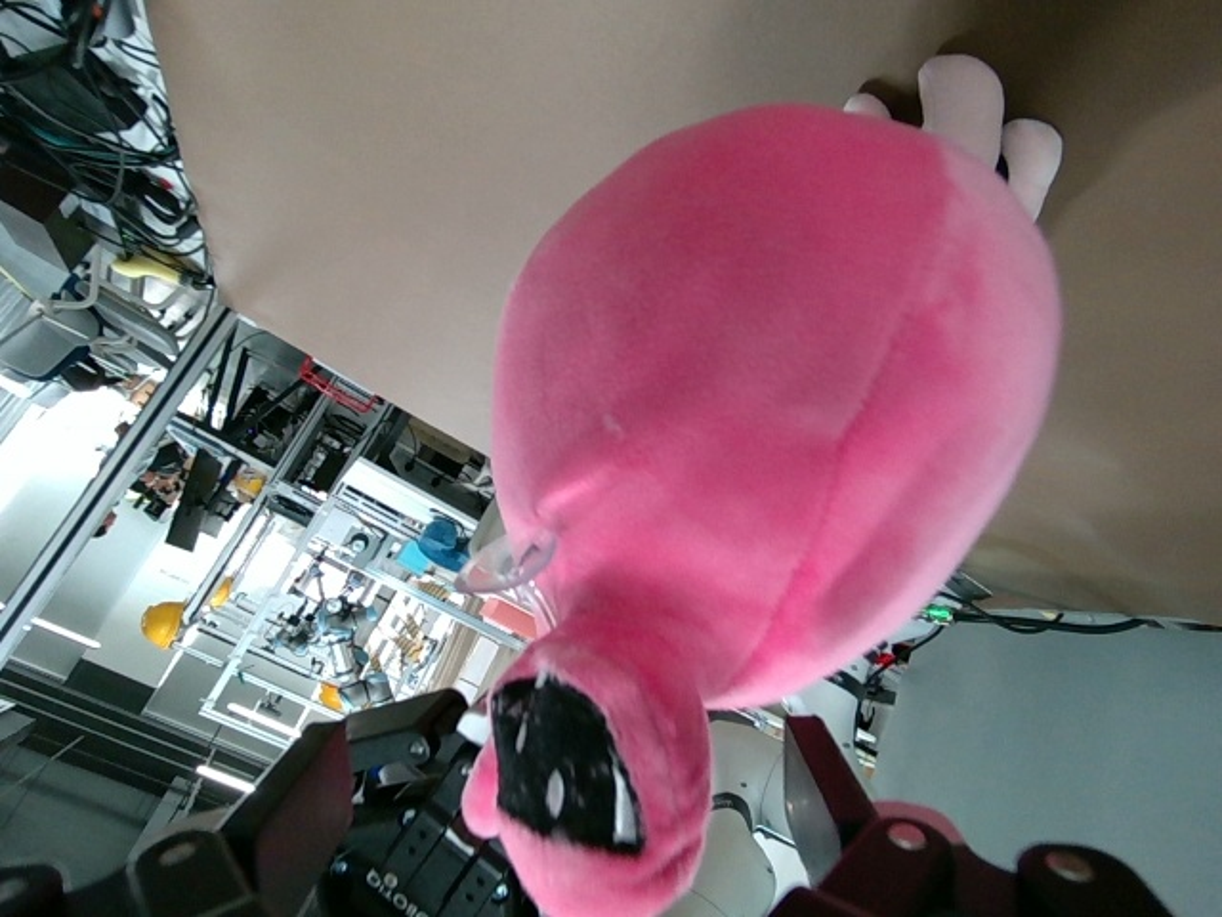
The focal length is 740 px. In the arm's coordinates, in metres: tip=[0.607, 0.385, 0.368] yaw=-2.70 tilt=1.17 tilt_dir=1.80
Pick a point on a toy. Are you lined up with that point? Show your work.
Toy: at (778, 352)
Going straight down, the gripper lands at: (624, 608)
Error right in the image: about 0.008 m
Error up in the image: about 0.021 m
Image right, in the arm's axes = (cos(yaw), sin(yaw)) = (cos(-2.70), sin(-2.70)) = (-0.904, -0.427)
Image up, in the arm's axes = (-sin(yaw), cos(yaw)) = (0.427, -0.904)
Move = error right * image right + error up * image up = 0.008 * (-0.904, -0.427) + 0.021 * (0.427, -0.904) = (0.002, -0.022) m
Goal = tip + move = (0.607, 0.385) + (0.002, -0.022) = (0.609, 0.363) m
Length of the move = sqrt(0.002^2 + (-0.022)^2) = 0.022 m
Lined up (within 0.02 m)? 0.022 >= 0.02, so no
